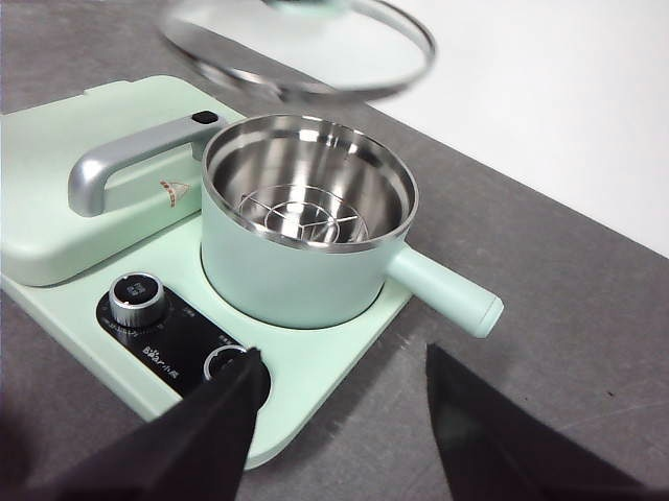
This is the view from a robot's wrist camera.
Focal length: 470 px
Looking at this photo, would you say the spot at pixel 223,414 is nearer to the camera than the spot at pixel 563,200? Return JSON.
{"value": true}

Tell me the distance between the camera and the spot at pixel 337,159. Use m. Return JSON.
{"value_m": 0.394}

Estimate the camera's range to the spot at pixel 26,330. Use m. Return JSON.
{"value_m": 0.356}

